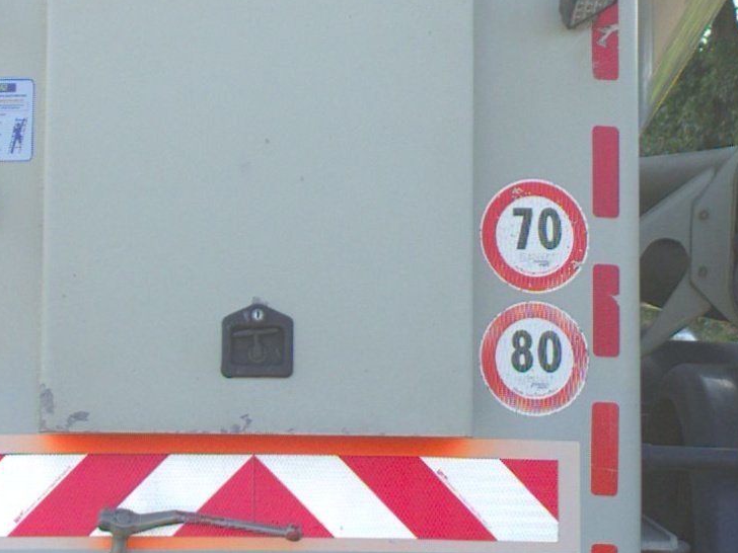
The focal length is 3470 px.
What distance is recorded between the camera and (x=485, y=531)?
232 inches

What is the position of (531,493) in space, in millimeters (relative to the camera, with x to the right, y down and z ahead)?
(276, 368, 5927)

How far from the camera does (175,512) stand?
5846 mm

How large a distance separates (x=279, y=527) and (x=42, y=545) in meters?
0.40

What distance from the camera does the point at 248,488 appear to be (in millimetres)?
5861

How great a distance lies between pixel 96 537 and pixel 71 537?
43mm

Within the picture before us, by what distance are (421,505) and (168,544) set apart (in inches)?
16.9

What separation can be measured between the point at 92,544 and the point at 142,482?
13cm

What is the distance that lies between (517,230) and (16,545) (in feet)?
3.30

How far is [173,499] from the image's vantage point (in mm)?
5856

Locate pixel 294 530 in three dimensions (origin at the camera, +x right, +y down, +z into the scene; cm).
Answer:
(-12, 42, 582)

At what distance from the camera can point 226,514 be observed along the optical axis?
19.2 feet

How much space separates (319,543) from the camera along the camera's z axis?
5.82 meters

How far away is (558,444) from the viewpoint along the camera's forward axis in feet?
19.6

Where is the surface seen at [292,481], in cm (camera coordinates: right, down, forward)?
(-13, 35, 588)

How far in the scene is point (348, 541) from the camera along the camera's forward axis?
230 inches

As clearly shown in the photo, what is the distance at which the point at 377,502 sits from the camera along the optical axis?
587 cm

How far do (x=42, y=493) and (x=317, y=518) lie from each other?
1.53 ft
